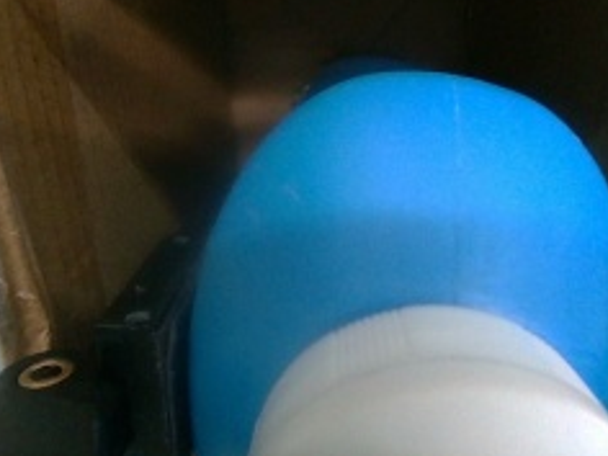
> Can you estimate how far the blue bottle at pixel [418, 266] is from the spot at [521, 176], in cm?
1.6 cm
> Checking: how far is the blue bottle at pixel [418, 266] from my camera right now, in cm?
6.5 cm
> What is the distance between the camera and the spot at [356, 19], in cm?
20.8 cm
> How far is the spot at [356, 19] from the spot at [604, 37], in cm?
13.2 cm
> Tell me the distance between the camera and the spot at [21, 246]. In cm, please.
7.1 cm
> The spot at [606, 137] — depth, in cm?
8.8 cm
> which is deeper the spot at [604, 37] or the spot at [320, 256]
The spot at [604, 37]
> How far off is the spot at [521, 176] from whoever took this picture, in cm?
6.6 cm
